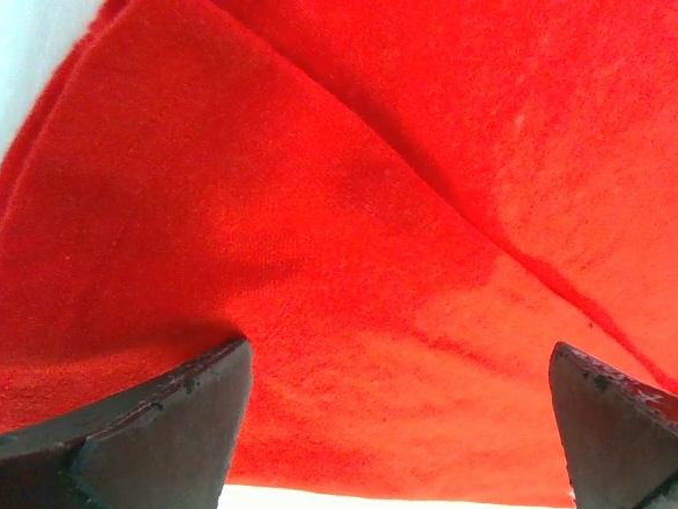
The lateral shift required before the jaws line up with the red cloth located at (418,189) is 0.3in right.
Projected onto the approach axis, the distance from the fingertips to the red cloth comes to 1.2in.
